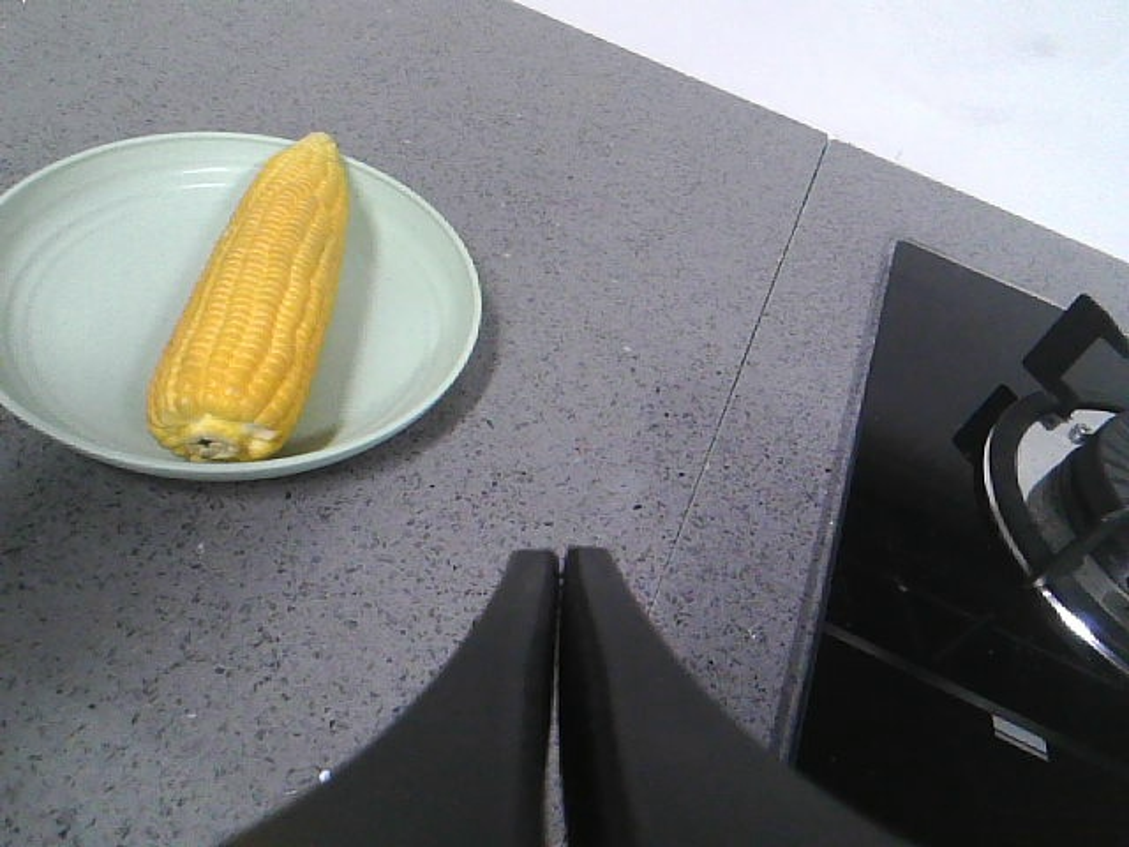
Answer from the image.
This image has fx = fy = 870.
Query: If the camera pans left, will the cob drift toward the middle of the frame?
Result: yes
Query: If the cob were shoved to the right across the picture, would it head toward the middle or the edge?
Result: the middle
